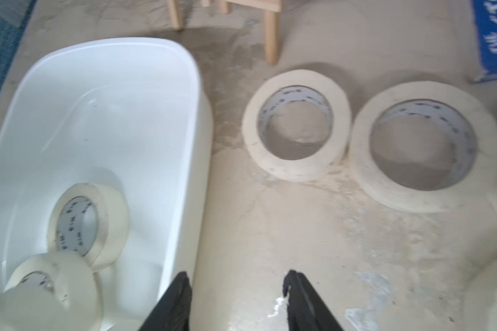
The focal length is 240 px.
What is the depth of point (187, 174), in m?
0.231
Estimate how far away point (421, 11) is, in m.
0.275
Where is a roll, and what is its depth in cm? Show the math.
Pixel: (437, 101)
Endpoints: (415, 212), (437, 82)
Size in pixels = sqrt((437 - 415)^2 + (212 - 82)^2) = 132 px
Real size: about 11.5 cm
Depth = focal length * real size / size in pixels = 240 * 11.5 / 132 = 20.9 cm
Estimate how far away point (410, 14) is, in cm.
27.8
